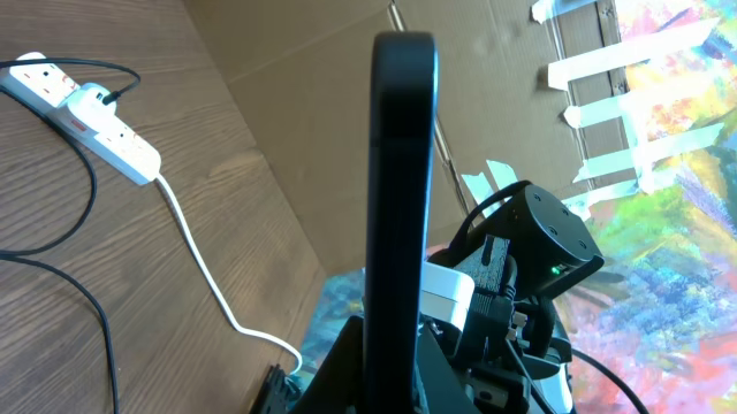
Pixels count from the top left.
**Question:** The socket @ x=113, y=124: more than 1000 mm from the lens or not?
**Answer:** No.

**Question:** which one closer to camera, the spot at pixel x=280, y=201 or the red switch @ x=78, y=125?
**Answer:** I'd say the red switch @ x=78, y=125.

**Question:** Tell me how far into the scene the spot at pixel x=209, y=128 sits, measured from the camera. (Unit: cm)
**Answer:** It's roughly 79.6 cm from the lens.

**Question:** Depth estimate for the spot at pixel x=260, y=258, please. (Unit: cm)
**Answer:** Depth: 81.4 cm.

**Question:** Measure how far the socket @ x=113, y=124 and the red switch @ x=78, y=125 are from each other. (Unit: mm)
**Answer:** That's roughly 71 mm.

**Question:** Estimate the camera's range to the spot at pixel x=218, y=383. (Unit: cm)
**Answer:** Maybe 58.5 cm.

